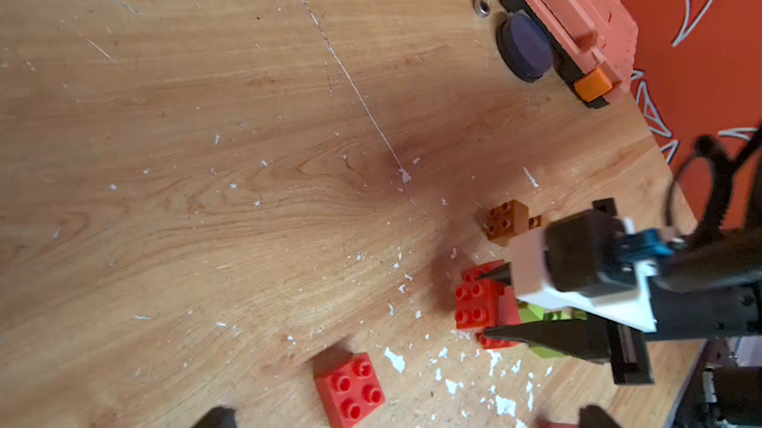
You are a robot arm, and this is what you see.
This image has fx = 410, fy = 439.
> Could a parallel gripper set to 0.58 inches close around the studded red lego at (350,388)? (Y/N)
N
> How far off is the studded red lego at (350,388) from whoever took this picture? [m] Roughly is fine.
0.25
